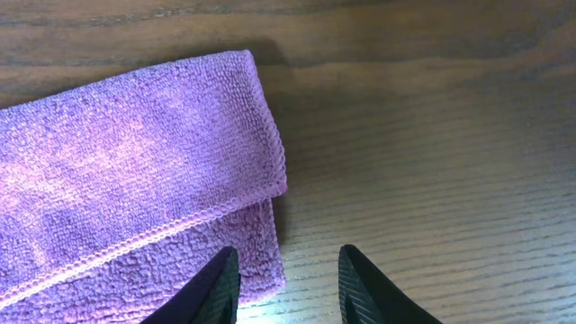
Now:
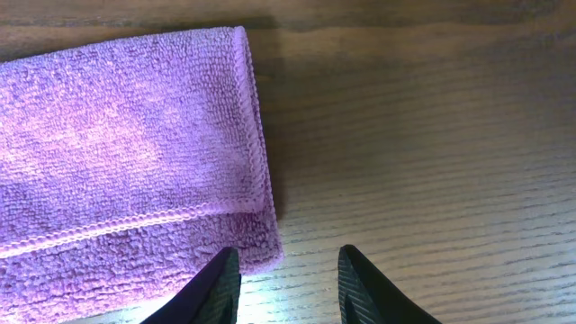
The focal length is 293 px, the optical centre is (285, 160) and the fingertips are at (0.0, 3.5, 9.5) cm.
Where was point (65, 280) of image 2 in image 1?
[78, 308]
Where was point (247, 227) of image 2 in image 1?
[251, 256]
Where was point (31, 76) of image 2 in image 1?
[60, 107]
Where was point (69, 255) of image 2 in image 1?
[82, 283]
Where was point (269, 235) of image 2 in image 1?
[272, 264]
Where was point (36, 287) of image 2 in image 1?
[51, 315]
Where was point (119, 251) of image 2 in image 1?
[129, 279]
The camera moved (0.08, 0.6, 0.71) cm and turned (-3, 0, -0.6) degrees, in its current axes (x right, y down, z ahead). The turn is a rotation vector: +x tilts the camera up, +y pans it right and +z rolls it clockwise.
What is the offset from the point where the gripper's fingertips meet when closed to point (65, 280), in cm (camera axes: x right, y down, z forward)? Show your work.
In image 1: (78, 308)
Lens distortion: small
Corrected for the turn = (78, 308) rotated by (3, 0, 0.6) degrees = (82, 287)
Disparity in x = 82 − 65 = 17 px
Pixels from centre = 82 − 285 = -203 px
Depth = (focal length × move right − pixels from centre × move ahead) ÷ disparity = (293 × 0.08 − (-203) × 0.71) ÷ 17 = (23.44 − (-144.13)) ÷ 17 = 167.57 ÷ 17 = 9.9 cm
Right of the camera ≈ -7.6 cm
Down from the camera ≈ 4.1 cm
From the fingertips = (right, down, depth) − fingertips = (-7.6, 4.1, 9.9) − (0.0, 3.5, 9.5) = (-7.6, 0.6, 0.4) cm
Between the fingers? no
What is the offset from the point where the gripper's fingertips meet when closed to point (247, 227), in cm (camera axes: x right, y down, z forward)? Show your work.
In image 1: (251, 256)
Lens distortion: small, but there's too little parallax to triangulate reliably
Depth ≈ 11.2 cm
Right of the camera = (x − centre x) × depth ÷ focal length = (247 − 285) × 11.2 ÷ 293 = -1.5 cm
Down from the camera = (y − centre y) × depth ÷ focal length = (227 − 160) × 11.2 ÷ 293 = 2.6 cm
From the fingertips = (right, down, depth) − fingertips = (-1.5, 2.6, 11.2) − (0.0, 3.5, 9.5) = (-1.5, -0.9, 1.7) cm
Between the fingers? no
